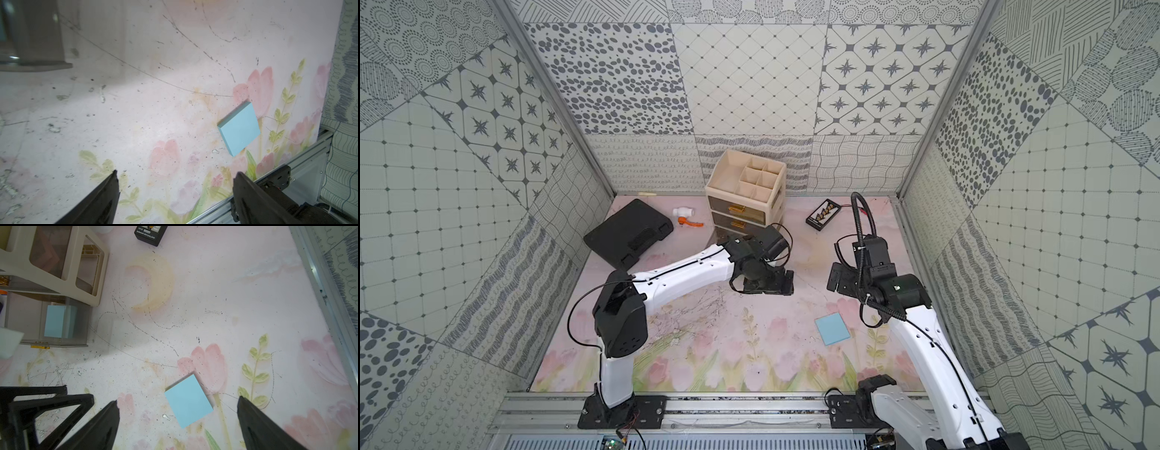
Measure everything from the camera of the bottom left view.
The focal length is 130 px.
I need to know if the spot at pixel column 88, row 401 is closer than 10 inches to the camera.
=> Yes.
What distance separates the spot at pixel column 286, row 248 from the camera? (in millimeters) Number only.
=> 271
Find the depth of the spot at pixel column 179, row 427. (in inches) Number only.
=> 10.7
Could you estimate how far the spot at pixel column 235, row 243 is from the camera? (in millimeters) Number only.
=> 292
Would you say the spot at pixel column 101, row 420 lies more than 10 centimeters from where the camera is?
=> No.
